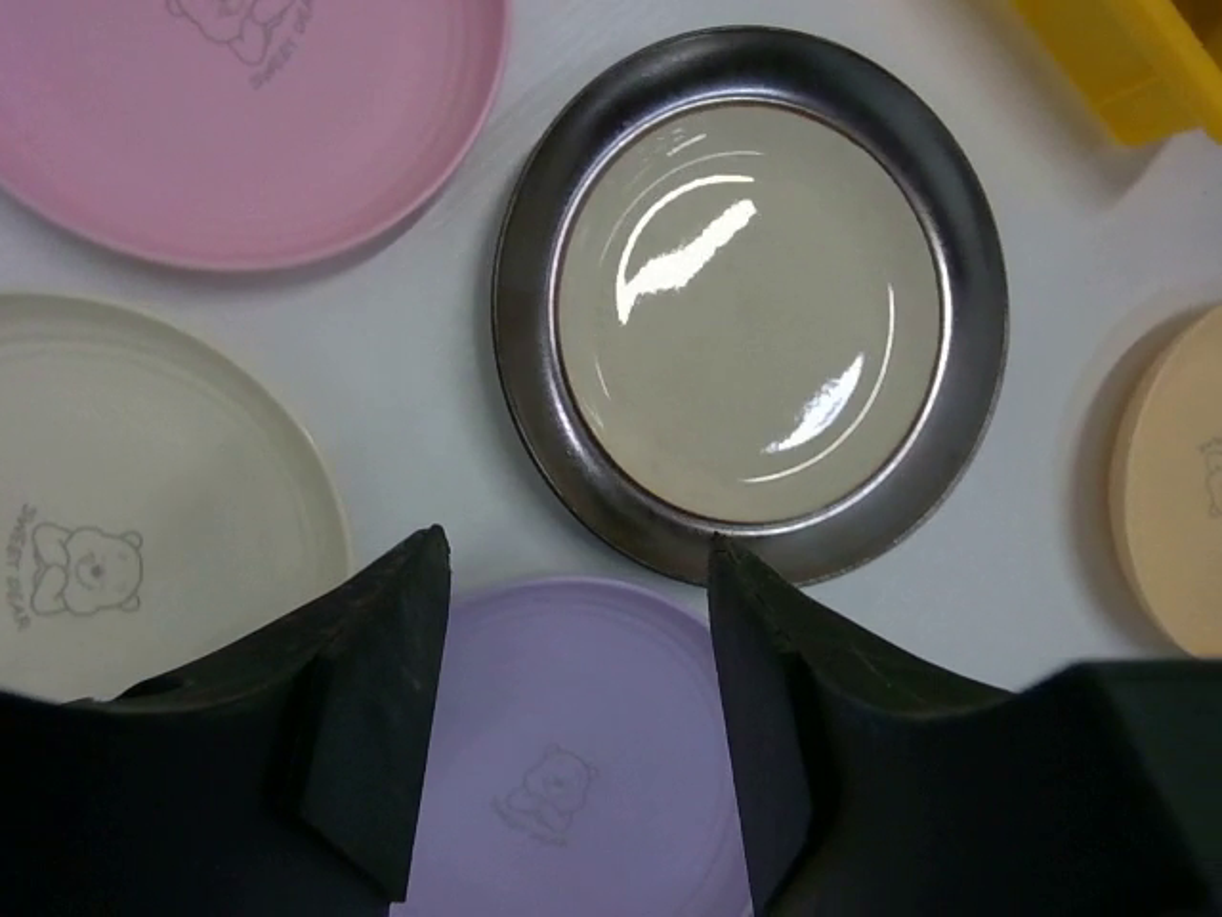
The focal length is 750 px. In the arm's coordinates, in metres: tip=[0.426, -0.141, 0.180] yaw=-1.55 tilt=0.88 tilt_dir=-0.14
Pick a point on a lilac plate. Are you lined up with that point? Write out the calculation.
Lilac plate: at (579, 784)
Where the gripper would land if lowered straight down: (524, 502)
Gap right in the picture ≈ 0.023 m
Gap up in the picture ≈ -0.121 m
Picture right, in the arm's axes = (cos(yaw), sin(yaw)) = (cos(-1.55), sin(-1.55)) = (0.021, -1.000)
Picture up, in the arm's axes = (-sin(yaw), cos(yaw)) = (1.000, 0.021)
Move = gap right × picture right + gap up × picture up = 0.023 × (0.021, -1.000) + (-0.121) × (1.000, 0.021) = (-0.121, -0.026) m
New position = tip + move = (0.426, -0.141) + (-0.121, -0.026) = (0.305, -0.167) m
Length of the move = √((-0.121)² + (-0.026)²) = 0.124 m
Lined up (within 0.02 m)? 0.124 ≥ 0.02, so no
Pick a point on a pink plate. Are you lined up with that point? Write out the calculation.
Pink plate: at (222, 134)
Where the gripper would land if lowered straight down: (524, 502)
Gap right in the picture ≈ -0.110 m
Gap up in the picture ≈ 0.137 m
Picture right, in the arm's axes = (cos(yaw), sin(yaw)) = (cos(-1.55), sin(-1.55)) = (0.021, -1.000)
Picture up, in the arm's axes = (-sin(yaw), cos(yaw)) = (1.000, 0.021)
Move = gap right × picture right + gap up × picture up = -0.110 × (0.021, -1.000) + 0.137 × (1.000, 0.021) = (0.135, 0.113) m
New position = tip + move = (0.426, -0.141) + (0.135, 0.113) = (0.561, -0.028) m
Length of the move = √(0.135² + 0.113²) = 0.176 m
Lined up (within 0.02 m)? 0.176 ≥ 0.02, so no
